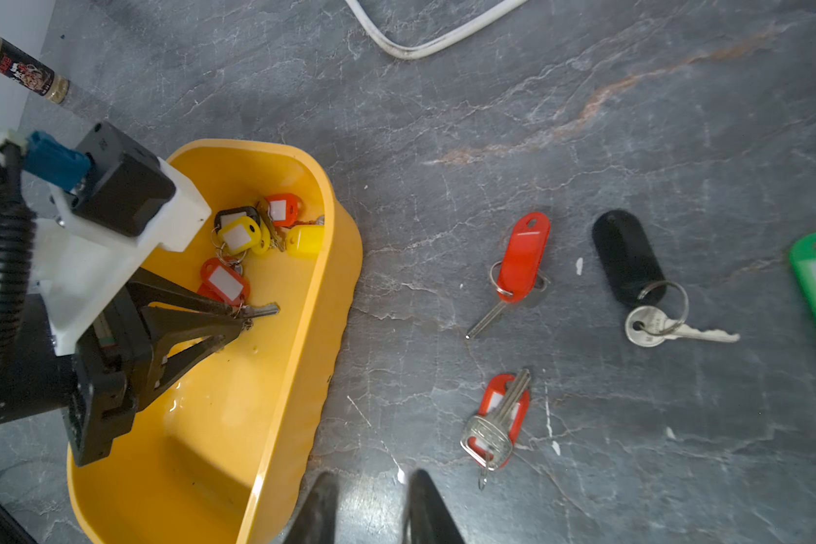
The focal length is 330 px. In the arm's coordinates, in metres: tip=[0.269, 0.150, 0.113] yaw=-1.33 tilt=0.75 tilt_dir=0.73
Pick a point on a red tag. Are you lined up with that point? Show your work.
Red tag: at (494, 394)
Spot straight below the gripper: (448, 418)
Offset right in the picture ~ 0.026 m
Offset up in the picture ~ 0.014 m
Picture right, in the arm's axes = (cos(yaw), sin(yaw)) = (cos(-1.33), sin(-1.33)) = (0.238, -0.971)
Picture up, in the arm's axes = (-sin(yaw), cos(yaw)) = (0.971, 0.238)
Move = offset right * picture right + offset up * picture up = 0.026 * (0.238, -0.971) + 0.014 * (0.971, 0.238) = (0.020, -0.022) m
Target = tip + move = (0.269, 0.150) + (0.020, -0.022) = (0.289, 0.128) m
Length of the move = sqrt(0.020**2 + (-0.022)**2) = 0.030 m
Lined up (within 0.02 m)? 0.030 >= 0.02, so no
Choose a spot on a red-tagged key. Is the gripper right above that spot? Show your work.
Red-tagged key: at (520, 261)
Spot straight below the gripper: (448, 418)
Offset right in the picture ~ 0.043 m
Offset up in the picture ~ 0.080 m
Picture right, in the arm's axes = (cos(yaw), sin(yaw)) = (cos(-1.33), sin(-1.33)) = (0.238, -0.971)
Picture up, in the arm's axes = (-sin(yaw), cos(yaw)) = (0.971, 0.238)
Move = offset right * picture right + offset up * picture up = 0.043 * (0.238, -0.971) + 0.080 * (0.971, 0.238) = (0.088, -0.023) m
Target = tip + move = (0.269, 0.150) + (0.088, -0.023) = (0.357, 0.127) m
Length of the move = sqrt(0.088**2 + (-0.023)**2) = 0.091 m
Lined up (within 0.02 m)? 0.091 >= 0.02, so no
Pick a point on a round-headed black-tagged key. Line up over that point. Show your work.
Round-headed black-tagged key: at (624, 251)
Spot straight below the gripper: (448, 418)
Offset right in the picture ~ 0.092 m
Offset up in the picture ~ 0.082 m
Picture right, in the arm's axes = (cos(yaw), sin(yaw)) = (cos(-1.33), sin(-1.33)) = (0.238, -0.971)
Picture up, in the arm's axes = (-sin(yaw), cos(yaw)) = (0.971, 0.238)
Move = offset right * picture right + offset up * picture up = 0.092 * (0.238, -0.971) + 0.082 * (0.971, 0.238) = (0.102, -0.070) m
Target = tip + move = (0.269, 0.150) + (0.102, -0.070) = (0.371, 0.080) m
Length of the move = sqrt(0.102**2 + (-0.070)**2) = 0.124 m
Already lined up (within 0.02 m)? 0.124 >= 0.02, so no
